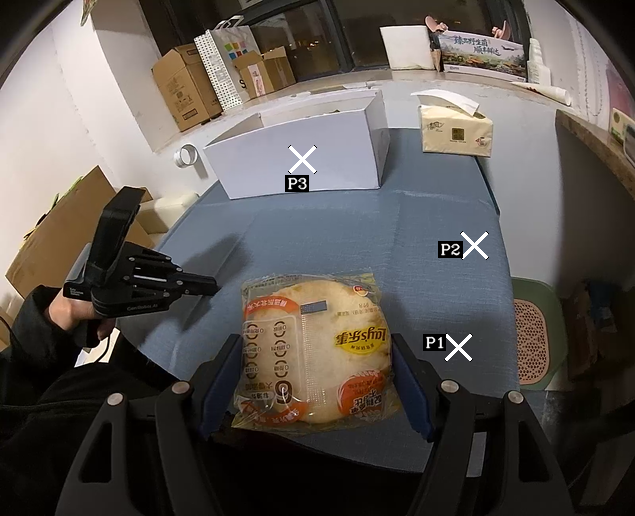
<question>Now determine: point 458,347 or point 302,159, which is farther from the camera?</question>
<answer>Comparing point 302,159 and point 458,347, the more distant object is point 302,159.</answer>
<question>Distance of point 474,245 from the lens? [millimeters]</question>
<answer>From the lens, point 474,245 is about 219 mm away.</answer>
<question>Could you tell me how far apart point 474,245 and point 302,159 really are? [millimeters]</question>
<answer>Straight-line distance, point 474,245 to point 302,159: 255 mm.</answer>
